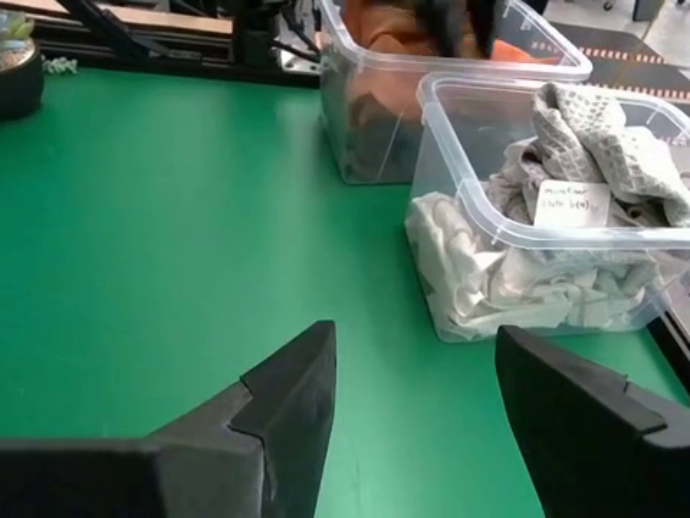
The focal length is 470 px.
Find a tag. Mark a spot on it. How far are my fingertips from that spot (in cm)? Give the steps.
Where the fingertips would meet: pixel (418, 339), depth ≈ 10.9 cm
Tag: pixel (572, 206), depth ≈ 24.0 cm
Forward = object depth - fingertip depth = 24.0 - 10.9 = 13.1 cm
Right of the fingertips ≈ 9.2 cm
Down from the fingertips ≈ -4.5 cm
Distance = √(forward² + right² + down²) = √(13.1² + 9.2² + (-4.5)²) = 16.6 cm
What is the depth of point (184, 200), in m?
0.387
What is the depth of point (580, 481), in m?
0.071
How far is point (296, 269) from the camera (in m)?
0.359
